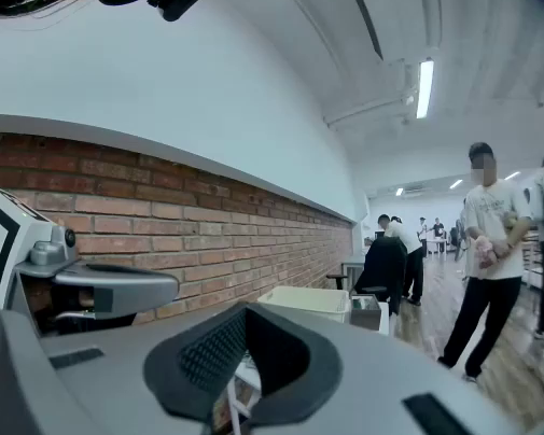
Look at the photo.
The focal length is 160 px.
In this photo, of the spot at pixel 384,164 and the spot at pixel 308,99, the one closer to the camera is the spot at pixel 308,99.
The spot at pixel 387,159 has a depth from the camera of two hundred eighty-five centimetres.
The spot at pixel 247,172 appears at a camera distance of sixty-seven centimetres.
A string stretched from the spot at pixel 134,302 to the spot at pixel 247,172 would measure sixty-three centimetres.
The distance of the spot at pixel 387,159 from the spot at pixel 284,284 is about three hundred twenty-six centimetres.
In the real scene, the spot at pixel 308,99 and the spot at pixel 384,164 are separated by two hundred eighteen centimetres, point to point.
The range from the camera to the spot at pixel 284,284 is one hundred three centimetres.
